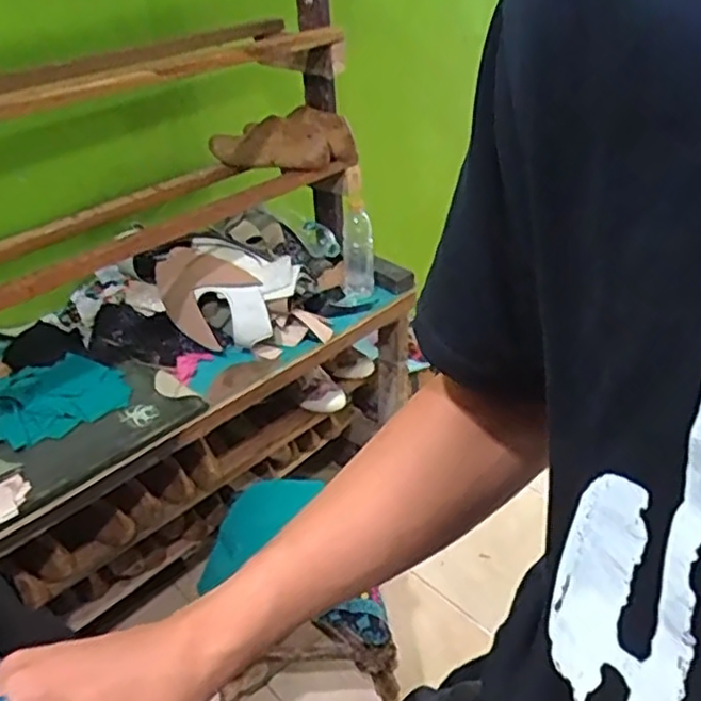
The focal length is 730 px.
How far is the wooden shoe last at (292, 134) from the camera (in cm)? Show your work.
Edges: (208, 141), (354, 141)
Real span ≈ 27.1 cm
Span in pixels = 354 - 208 = 146 px
Distance from the camera = focal length * real span / span in pixels = 730 * 27.1 / 146 = 135.5 cm
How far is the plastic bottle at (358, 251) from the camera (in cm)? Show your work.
Edges: (357, 200), (361, 300)
Real span ≈ 19.4 cm
Span in pixels = sqrt((361 - 357)^2 + (300 - 200)^2) = 100 px
Distance from the camera = focal length * real span / span in pixels = 730 * 19.4 / 100 = 141.6 cm
